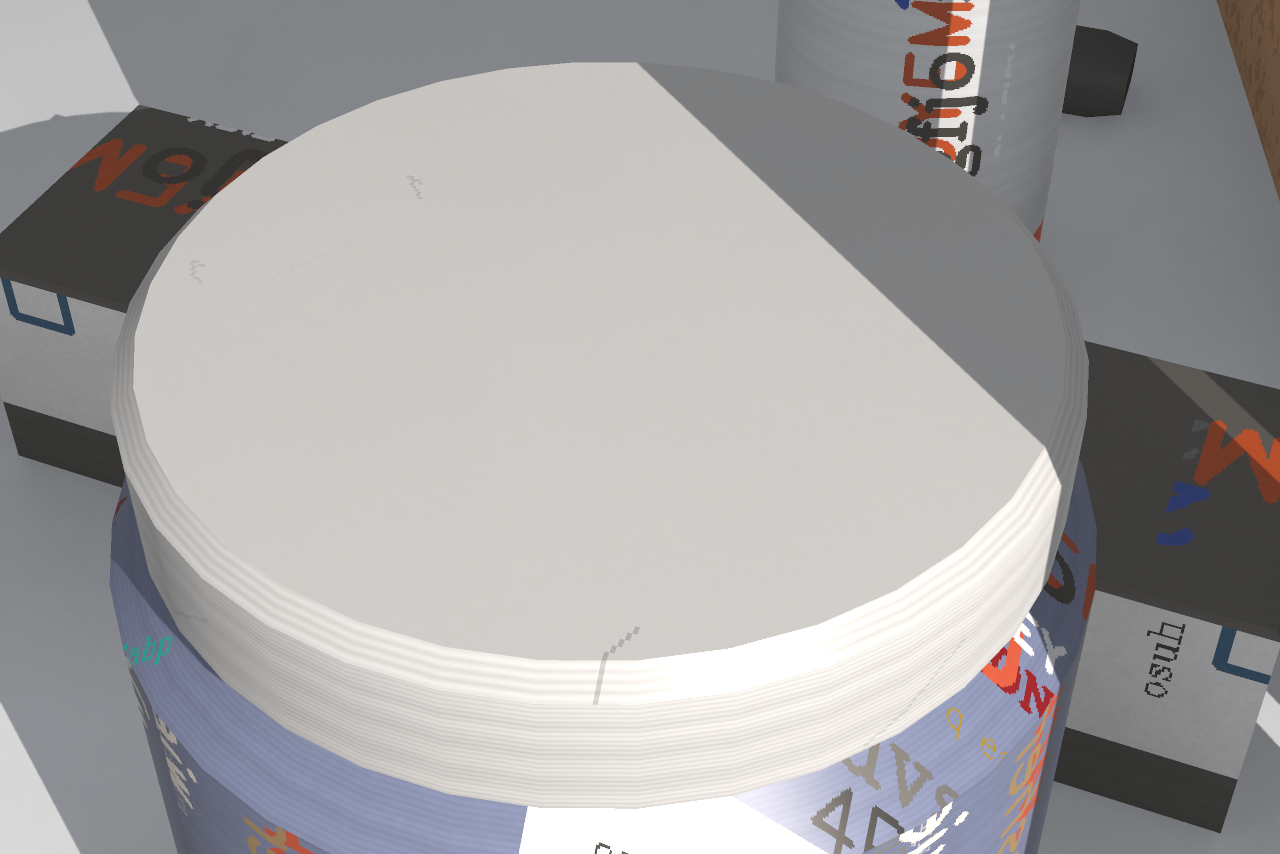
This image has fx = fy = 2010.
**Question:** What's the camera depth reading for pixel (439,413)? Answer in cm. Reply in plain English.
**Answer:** About 14.7 centimeters.

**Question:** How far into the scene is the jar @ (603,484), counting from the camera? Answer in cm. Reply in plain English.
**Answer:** It's about 14.2 centimeters away.

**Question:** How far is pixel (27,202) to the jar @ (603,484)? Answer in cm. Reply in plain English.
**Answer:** approx 24.2 centimeters

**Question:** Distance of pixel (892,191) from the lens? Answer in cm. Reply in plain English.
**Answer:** Estimated at 16.8 centimeters.

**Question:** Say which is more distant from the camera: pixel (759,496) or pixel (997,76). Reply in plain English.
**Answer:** Pixel (997,76) is farther.

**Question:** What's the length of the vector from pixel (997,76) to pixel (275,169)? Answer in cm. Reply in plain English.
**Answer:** 15.1 centimeters or so.

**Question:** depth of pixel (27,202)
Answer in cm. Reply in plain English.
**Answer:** Pixel (27,202) sits about 35.6 centimeters away.

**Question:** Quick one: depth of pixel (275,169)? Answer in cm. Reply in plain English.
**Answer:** The camera is 17.0 centimeters from pixel (275,169).

